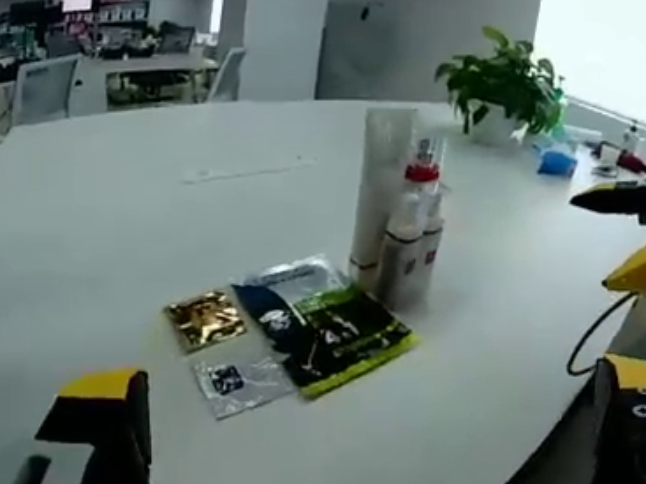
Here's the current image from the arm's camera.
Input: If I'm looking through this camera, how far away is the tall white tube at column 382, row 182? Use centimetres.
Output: Roughly 32.2 centimetres.
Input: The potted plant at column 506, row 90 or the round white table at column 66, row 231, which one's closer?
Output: The closer one is the round white table.
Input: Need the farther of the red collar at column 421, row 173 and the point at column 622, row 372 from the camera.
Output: The red collar at column 421, row 173 is further.
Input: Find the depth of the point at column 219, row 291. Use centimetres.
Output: Roughly 36.2 centimetres.
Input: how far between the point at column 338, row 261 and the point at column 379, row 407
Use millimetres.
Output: 198 millimetres
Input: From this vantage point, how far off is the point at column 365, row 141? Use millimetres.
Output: I'd say 305 millimetres.
